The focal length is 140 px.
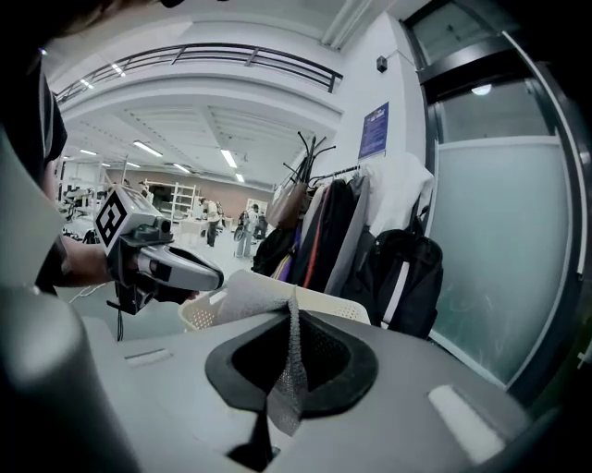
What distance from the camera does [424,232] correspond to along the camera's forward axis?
432 mm

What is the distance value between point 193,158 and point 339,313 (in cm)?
556.9

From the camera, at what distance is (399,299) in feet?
1.224

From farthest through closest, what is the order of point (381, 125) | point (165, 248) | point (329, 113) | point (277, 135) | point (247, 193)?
point (247, 193)
point (277, 135)
point (329, 113)
point (381, 125)
point (165, 248)

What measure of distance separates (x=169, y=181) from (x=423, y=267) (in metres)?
6.713

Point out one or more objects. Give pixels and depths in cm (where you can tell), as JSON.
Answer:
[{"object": "grey towel", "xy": [256, 296]}, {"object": "basket", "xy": [326, 305], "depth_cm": 36.2}]

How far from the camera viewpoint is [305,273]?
77.4 centimetres

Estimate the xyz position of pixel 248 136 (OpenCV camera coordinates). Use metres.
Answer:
(-0.993, -2.186, 2.474)

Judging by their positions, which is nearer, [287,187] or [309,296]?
[309,296]

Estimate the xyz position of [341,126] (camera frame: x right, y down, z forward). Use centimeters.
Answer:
(55.8, -138.0, 137.6)

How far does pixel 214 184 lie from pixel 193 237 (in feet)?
7.198

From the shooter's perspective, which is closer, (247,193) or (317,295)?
(317,295)

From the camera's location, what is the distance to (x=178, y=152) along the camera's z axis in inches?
123.55

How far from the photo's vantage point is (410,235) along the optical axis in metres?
0.436

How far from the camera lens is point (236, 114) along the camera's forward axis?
1.742 metres

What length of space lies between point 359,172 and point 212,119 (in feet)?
9.272

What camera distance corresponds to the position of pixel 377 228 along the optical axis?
1.792 feet

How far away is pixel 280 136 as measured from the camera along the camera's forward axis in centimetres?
231.5
